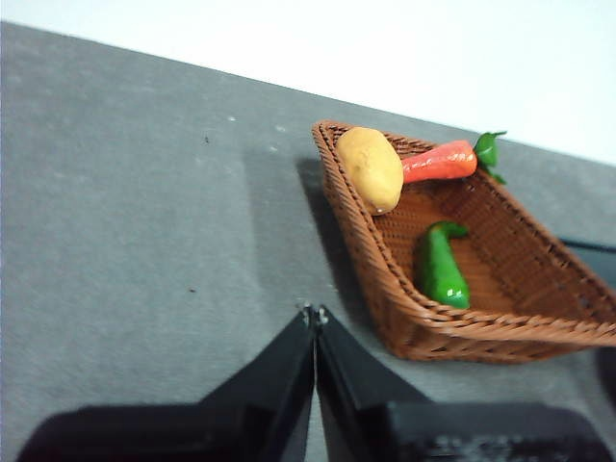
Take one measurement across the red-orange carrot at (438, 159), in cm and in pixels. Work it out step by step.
True size: about 3.5 cm
Opposite edges: (437, 146), (441, 179)
Size in the image = sqrt((441 - 437)^2 + (179 - 146)^2) = 33 px
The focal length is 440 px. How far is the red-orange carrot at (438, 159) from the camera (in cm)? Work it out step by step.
Depth = focal length * true size / size in the image = 440 * 3.5 / 33 = 46.7 cm
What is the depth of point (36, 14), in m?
0.61
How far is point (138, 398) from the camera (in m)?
0.22
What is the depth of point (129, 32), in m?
0.64
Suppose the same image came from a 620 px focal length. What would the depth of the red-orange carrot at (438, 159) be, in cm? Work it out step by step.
Depth = focal length * true size / size in the image = 620 * 3.5 / 33 = 65.8 cm
